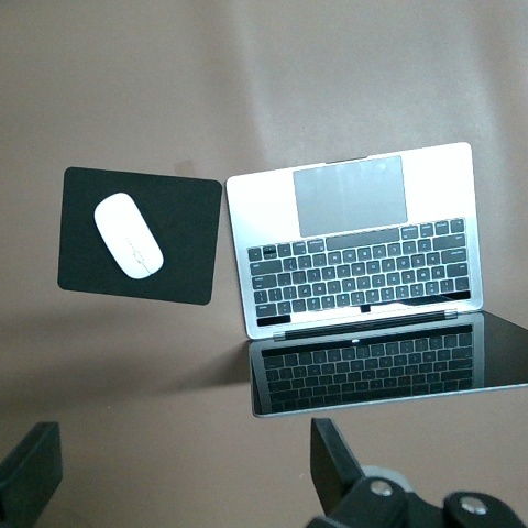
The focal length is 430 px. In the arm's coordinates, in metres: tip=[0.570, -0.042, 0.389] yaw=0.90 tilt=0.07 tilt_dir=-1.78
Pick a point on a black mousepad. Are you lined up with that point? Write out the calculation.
Black mousepad: pixel (180, 208)
Going straight down, the gripper lands at: (227, 280)
Error right in the picture ≈ -0.058 m
Error up in the picture ≈ 0.093 m
Picture right, in the arm's axes = (cos(yaw), sin(yaw)) = (cos(0.90), sin(0.90)) = (0.622, 0.783)
Picture up, in the arm's axes = (-sin(yaw), cos(yaw)) = (-0.783, 0.622)
Move = error right × picture right + error up × picture up = -0.058 × (0.622, 0.783) + 0.093 × (-0.783, 0.622) = (-0.109, 0.012) m
New position = tip + move = (0.570, -0.042) + (-0.109, 0.012) = (0.461, -0.030) m
Length of the move = √((-0.109)² + 0.012²) = 0.110 m
Lined up (within 0.02 m)? 0.110 ≥ 0.02, so no
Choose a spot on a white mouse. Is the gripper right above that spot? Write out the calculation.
White mouse: pixel (124, 230)
Going straight down, the gripper lands at: (227, 280)
Error right in the picture ≈ -0.125 m
Error up in the picture ≈ 0.067 m
Picture right, in the arm's axes = (cos(yaw), sin(yaw)) = (cos(0.90), sin(0.90)) = (0.622, 0.783)
Picture up, in the arm's axes = (-sin(yaw), cos(yaw)) = (-0.783, 0.622)
Move = error right × picture right + error up × picture up = -0.125 × (0.622, 0.783) + 0.067 × (-0.783, 0.622) = (-0.130, -0.056) m
New position = tip + move = (0.570, -0.042) + (-0.130, -0.056) = (0.440, -0.098) m
Length of the move = √((-0.130)² + (-0.056)²) = 0.142 m
Lined up (within 0.02 m)? 0.142 ≥ 0.02, so no
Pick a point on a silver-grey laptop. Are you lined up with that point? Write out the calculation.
Silver-grey laptop: pixel (349, 246)
Going straight down, the gripper lands at: (227, 280)
Error right in the picture ≈ 0.155 m
Error up in the picture ≈ 0.041 m
Picture right, in the arm's axes = (cos(yaw), sin(yaw)) = (cos(0.90), sin(0.90)) = (0.622, 0.783)
Picture up, in the arm's axes = (-sin(yaw), cos(yaw)) = (-0.783, 0.622)
Move = error right × picture right + error up × picture up = 0.155 × (0.622, 0.783) + 0.041 × (-0.783, 0.622) = (0.064, 0.147) m
New position = tip + move = (0.570, -0.042) + (0.064, 0.147) = (0.634, 0.105) m
Length of the move = √(0.064² + 0.147²) = 0.160 m
Lined up (within 0.02 m)? 0.160 ≥ 0.02, so no
